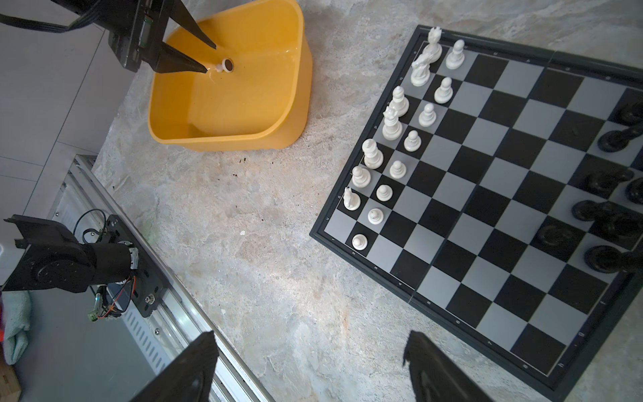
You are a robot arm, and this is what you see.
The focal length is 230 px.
[request] Gripper shoves the pawn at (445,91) sideways, camera view: which way does it go, right or left?
[reply] Right
[request] If this photo were flipped horizontally, which side would the pawn be on, right or left?
[reply] Left
